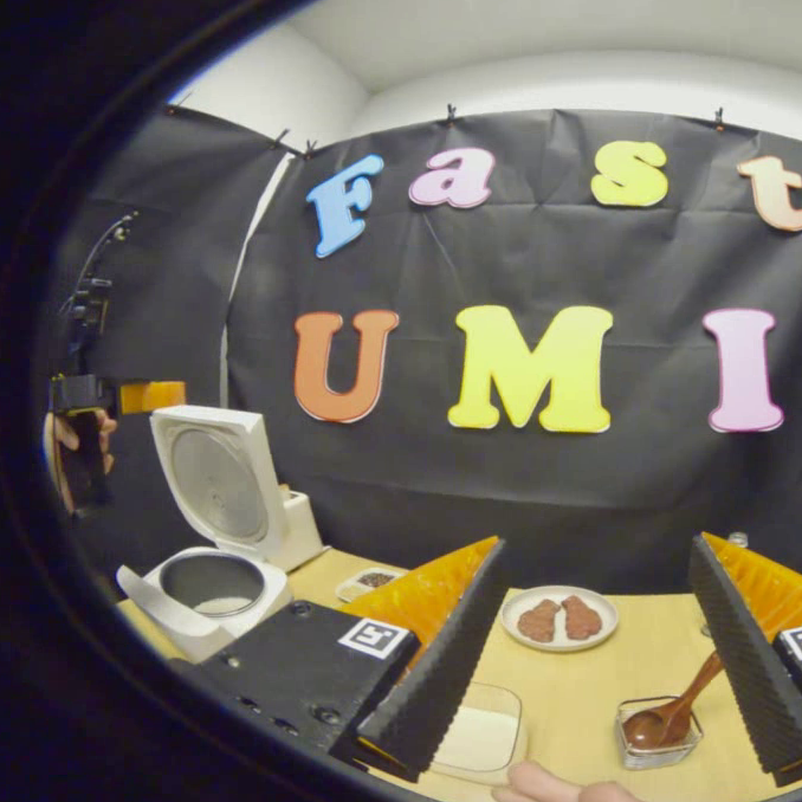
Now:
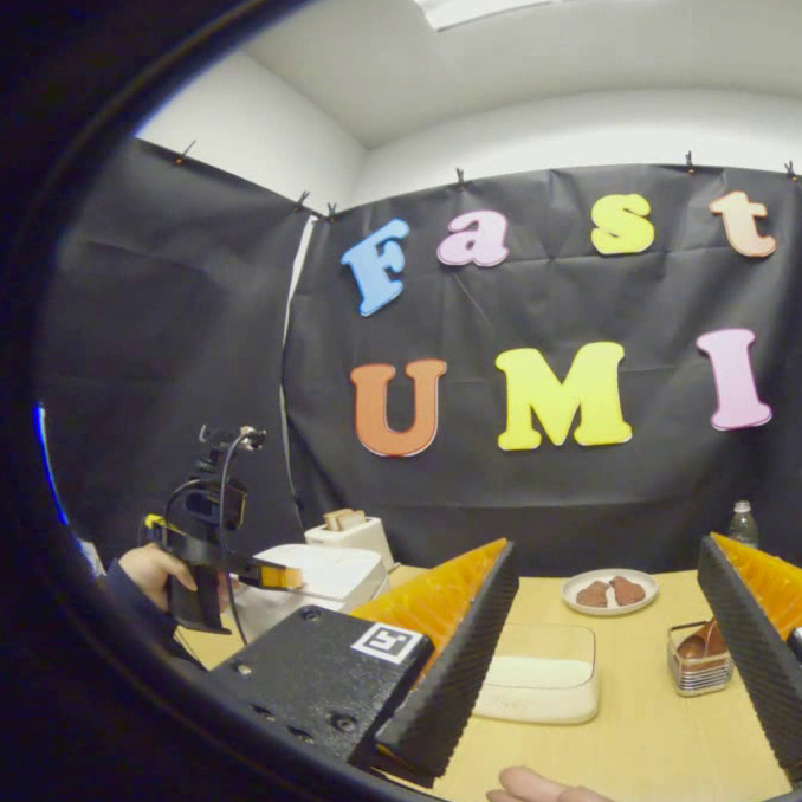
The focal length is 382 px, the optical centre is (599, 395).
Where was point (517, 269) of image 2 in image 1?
[497, 213]
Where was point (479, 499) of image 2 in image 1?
[422, 483]
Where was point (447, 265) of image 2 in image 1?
[418, 204]
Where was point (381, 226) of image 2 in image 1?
[355, 162]
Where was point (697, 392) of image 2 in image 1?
[695, 381]
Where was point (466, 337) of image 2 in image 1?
[427, 288]
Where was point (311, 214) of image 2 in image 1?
[288, 152]
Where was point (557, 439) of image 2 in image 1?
[519, 420]
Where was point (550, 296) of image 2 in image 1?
[531, 247]
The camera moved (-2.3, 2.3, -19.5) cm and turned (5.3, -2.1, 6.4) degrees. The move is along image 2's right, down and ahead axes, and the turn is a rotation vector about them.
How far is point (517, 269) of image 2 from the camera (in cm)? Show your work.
Match in image 1: (497, 213)
Lens distortion: too large to triangulate
Depth by eye ~ 104.6 cm
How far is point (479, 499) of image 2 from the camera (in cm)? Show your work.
Match in image 1: (422, 483)
Lens distortion: too large to triangulate
Depth by eye ~ 95.2 cm
